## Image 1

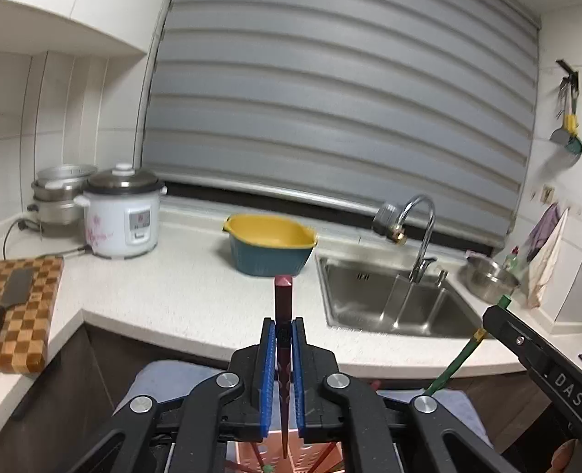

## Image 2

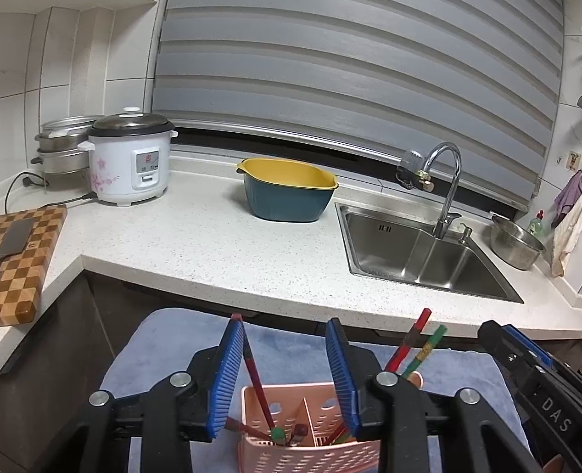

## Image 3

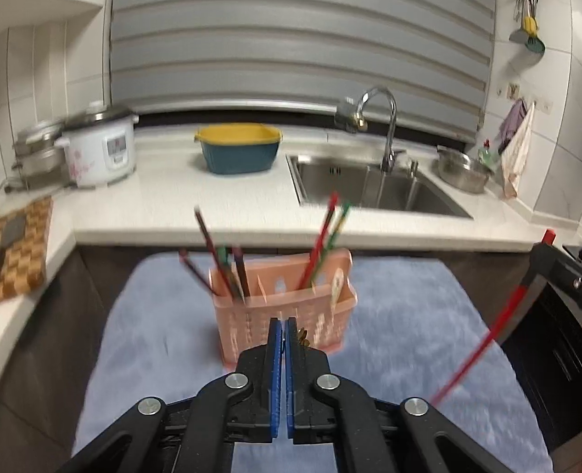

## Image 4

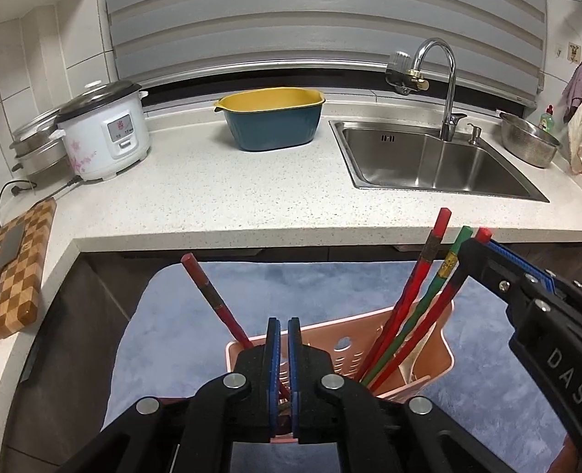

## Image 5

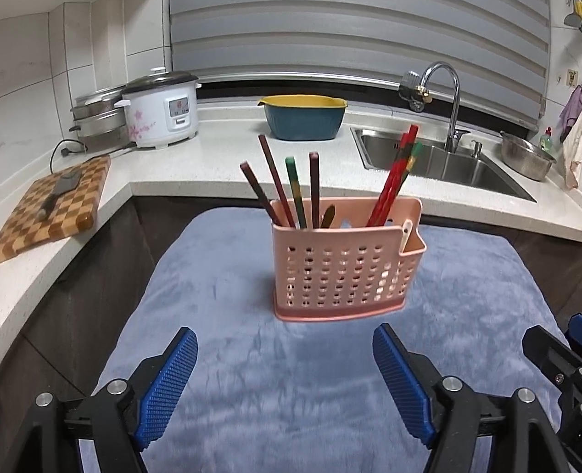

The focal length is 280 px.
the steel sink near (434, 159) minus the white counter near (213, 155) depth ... 25.2 cm.
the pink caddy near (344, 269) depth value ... 31.4 cm.
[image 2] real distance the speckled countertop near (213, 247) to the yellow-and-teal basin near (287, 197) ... 22.8 cm.
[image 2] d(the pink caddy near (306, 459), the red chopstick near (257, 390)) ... 8.3 cm.
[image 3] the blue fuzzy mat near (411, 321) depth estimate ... 46.2 cm.
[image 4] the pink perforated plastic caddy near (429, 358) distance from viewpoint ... 23.5 cm.
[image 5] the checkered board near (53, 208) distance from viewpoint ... 45.3 cm.
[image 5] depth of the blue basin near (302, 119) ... 76.3 cm.
